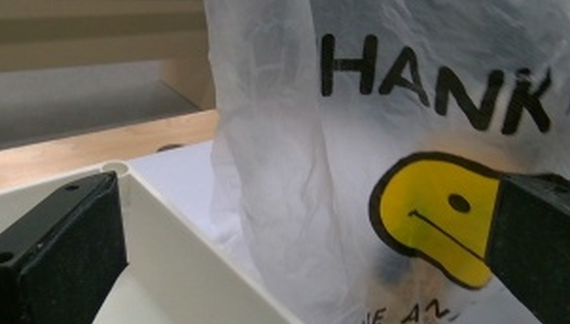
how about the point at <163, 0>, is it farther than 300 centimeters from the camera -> no
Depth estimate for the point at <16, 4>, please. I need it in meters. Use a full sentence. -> From the viewpoint of this photo, the point at <16, 4> is 1.219 meters away.
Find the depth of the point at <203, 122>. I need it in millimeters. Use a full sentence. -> From the lens, the point at <203, 122> is about 537 millimeters away.
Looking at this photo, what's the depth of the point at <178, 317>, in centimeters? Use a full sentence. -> Relative to the camera, the point at <178, 317> sits at a depth of 24.1 centimeters.
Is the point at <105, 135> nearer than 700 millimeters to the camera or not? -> yes
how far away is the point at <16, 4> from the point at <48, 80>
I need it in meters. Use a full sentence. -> A straight line from the point at <48, 80> to the point at <16, 4> would be 0.964 meters long.
